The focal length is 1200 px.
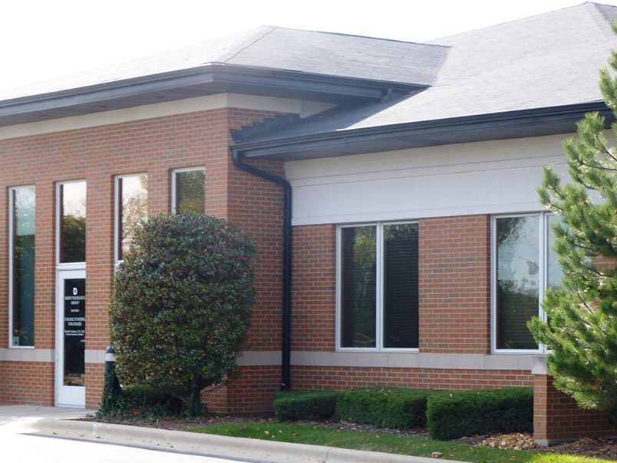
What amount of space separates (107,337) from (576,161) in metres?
10.4

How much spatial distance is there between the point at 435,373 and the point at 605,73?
6.31 meters

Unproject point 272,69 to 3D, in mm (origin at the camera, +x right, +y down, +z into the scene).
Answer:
(-556, -2503, 18636)

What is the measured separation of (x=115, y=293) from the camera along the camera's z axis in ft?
59.1

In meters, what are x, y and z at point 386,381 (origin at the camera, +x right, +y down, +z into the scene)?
(1.19, 2.30, 18.48)

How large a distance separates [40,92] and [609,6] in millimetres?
10889

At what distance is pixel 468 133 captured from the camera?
54.6 ft

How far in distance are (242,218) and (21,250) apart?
5.67 m

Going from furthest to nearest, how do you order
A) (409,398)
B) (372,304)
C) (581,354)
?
(372,304), (409,398), (581,354)

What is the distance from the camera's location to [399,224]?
61.3 feet

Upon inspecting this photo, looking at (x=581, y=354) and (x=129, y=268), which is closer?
(x=581, y=354)

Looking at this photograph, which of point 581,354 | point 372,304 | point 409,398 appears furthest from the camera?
point 372,304

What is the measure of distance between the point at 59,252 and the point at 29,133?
237 centimetres

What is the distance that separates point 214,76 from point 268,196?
2502 mm

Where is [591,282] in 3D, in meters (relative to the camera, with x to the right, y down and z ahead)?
(3.02, 0.54, 12.88)

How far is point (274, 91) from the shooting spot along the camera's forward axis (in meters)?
19.7

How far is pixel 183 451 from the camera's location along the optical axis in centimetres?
1529

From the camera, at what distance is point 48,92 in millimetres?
20549

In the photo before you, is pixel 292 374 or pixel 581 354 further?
pixel 292 374

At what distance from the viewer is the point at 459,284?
17.7m

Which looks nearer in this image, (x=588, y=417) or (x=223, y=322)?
(x=588, y=417)

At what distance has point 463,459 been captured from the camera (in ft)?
42.8

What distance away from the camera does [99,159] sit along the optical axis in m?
21.3
